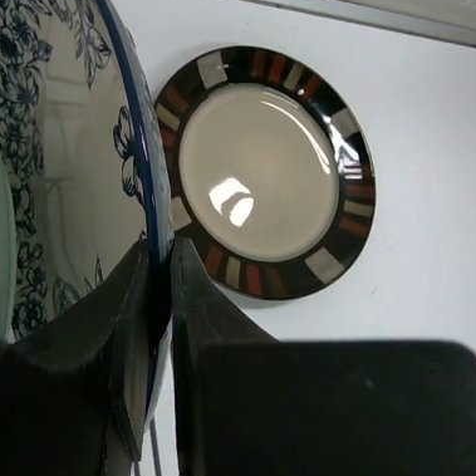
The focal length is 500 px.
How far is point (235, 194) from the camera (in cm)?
42.3
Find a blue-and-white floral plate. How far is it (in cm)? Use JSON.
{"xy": [68, 96], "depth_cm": 20.7}
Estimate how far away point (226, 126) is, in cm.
43.4
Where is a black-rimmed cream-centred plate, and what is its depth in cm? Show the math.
Location: (271, 170)
Opposite edges: (250, 46), (289, 298)
Apparent span = √((289 - 250)² + (298 - 46)²) = 255 px
Physical span ≈ 22.2 cm
Depth = focal length × physical span / apparent span = 500 × 22.2 / 255 = 43.5 cm
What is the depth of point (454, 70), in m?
0.58
